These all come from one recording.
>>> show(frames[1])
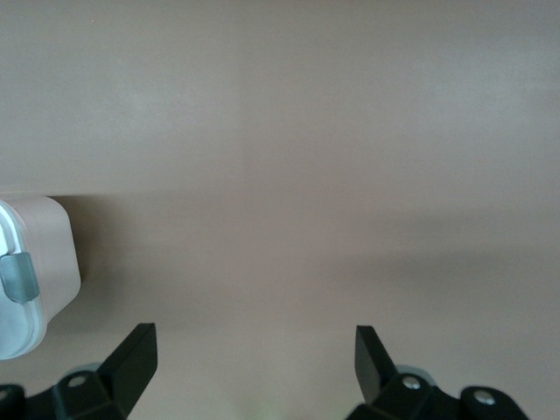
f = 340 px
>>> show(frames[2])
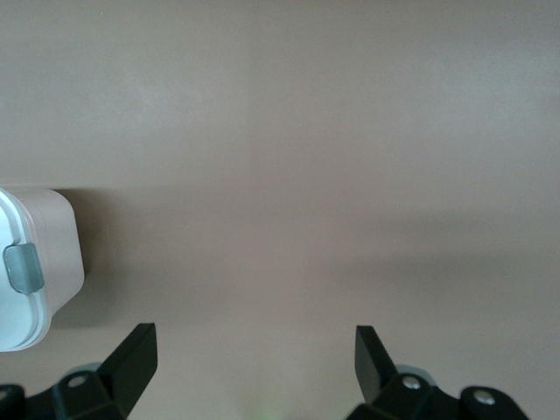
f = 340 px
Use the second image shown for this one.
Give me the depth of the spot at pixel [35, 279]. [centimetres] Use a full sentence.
Judging by eye, the spot at pixel [35, 279] is 44.2 cm from the camera.
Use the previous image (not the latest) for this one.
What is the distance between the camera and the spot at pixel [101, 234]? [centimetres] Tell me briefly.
The depth of the spot at pixel [101, 234] is 58.9 cm.
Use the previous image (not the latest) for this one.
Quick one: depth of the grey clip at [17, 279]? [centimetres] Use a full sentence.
The range from the camera to the grey clip at [17, 279] is 43.3 cm.
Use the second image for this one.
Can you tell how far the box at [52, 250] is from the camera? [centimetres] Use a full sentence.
The estimated depth of the box at [52, 250] from the camera is 49.1 cm.
